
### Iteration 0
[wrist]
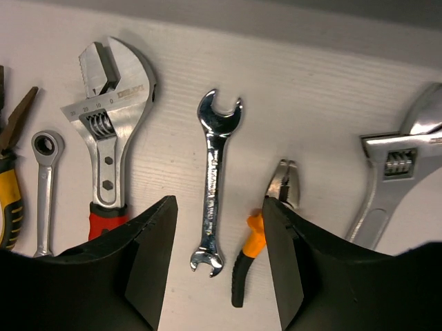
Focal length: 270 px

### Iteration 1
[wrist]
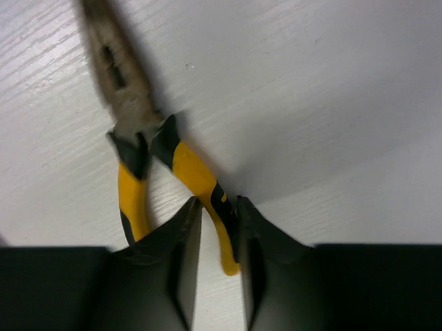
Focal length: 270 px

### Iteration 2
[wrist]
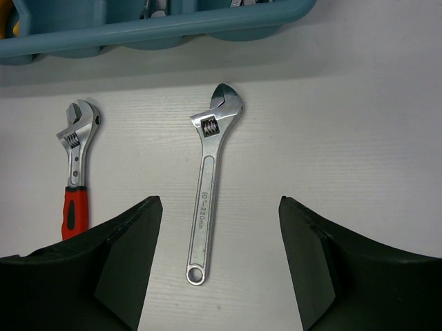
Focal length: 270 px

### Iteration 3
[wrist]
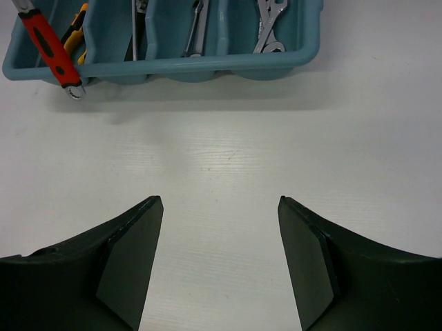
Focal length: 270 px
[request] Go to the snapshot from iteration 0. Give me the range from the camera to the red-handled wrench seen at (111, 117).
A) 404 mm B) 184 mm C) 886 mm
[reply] B)
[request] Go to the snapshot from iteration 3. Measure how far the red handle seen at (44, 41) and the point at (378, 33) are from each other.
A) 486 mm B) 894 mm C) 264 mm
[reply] A)
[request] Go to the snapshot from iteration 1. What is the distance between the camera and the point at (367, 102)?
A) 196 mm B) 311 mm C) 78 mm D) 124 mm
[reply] D)
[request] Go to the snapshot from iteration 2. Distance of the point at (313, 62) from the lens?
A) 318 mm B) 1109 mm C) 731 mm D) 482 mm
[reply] A)
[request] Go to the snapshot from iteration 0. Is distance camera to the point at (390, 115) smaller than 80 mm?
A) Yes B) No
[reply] B)
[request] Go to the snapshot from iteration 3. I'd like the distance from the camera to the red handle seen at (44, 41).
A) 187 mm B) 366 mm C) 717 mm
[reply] B)
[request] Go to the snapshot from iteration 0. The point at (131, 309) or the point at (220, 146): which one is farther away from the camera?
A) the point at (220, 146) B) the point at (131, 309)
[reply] A)
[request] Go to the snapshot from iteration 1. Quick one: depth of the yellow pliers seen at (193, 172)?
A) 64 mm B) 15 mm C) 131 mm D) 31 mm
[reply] C)
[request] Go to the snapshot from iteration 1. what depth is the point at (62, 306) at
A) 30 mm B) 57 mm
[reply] A)
